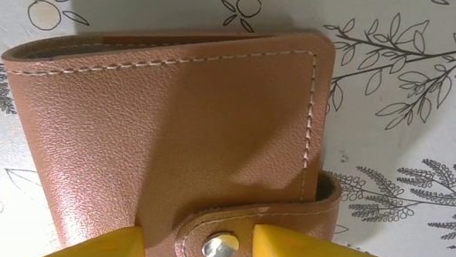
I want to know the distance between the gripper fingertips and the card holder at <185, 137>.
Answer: About 1.3in from the card holder at <185, 137>.
